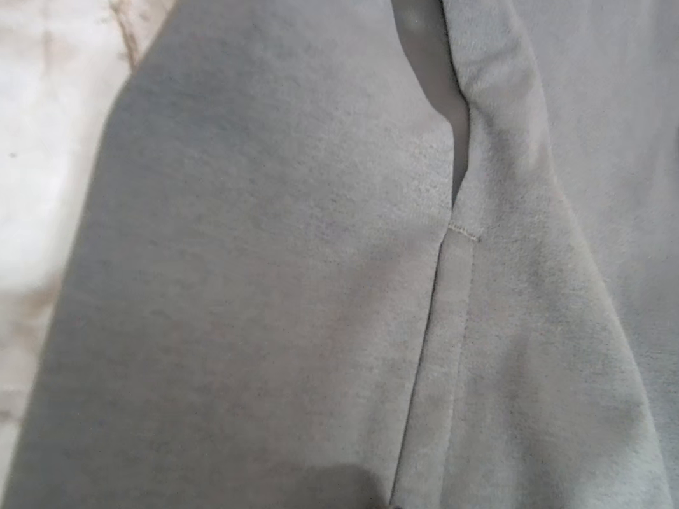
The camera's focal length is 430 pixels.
Between the spot at pixel 674,48 and the spot at pixel 289,109, the lens is nearest to the spot at pixel 289,109.
The photo places the spot at pixel 634,398 at a depth of eleven centimetres.
The estimated distance from the spot at pixel 69,446 to the spot at pixel 310,11 is eleven centimetres.
The spot at pixel 76,69 has a depth from the camera of ten centimetres.
The spot at pixel 310,11 is at a depth of twelve centimetres.
Measured from the camera, the spot at pixel 69,446 is eight centimetres away.
The spot at pixel 274,48 and the spot at pixel 634,398 sit about thirteen centimetres from each other.
